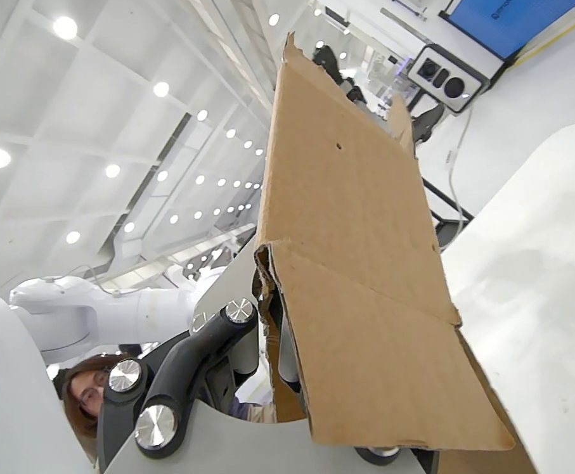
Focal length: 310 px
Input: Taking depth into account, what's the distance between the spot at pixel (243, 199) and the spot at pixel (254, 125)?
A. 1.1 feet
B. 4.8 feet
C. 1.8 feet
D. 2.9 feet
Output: B.
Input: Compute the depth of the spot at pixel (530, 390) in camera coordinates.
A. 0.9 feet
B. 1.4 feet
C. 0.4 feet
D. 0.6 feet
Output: A.
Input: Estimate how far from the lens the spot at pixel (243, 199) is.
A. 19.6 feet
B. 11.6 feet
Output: A.
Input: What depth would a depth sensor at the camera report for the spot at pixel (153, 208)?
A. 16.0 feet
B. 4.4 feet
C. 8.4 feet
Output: A.
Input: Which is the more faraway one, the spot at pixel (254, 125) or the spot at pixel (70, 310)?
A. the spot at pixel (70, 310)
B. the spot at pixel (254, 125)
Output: B.
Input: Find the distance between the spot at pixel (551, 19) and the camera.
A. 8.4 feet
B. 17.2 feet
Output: A.
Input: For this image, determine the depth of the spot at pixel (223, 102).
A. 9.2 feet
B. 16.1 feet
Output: B.
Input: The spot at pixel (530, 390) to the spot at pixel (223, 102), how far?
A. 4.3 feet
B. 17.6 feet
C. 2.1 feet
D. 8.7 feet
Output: B.
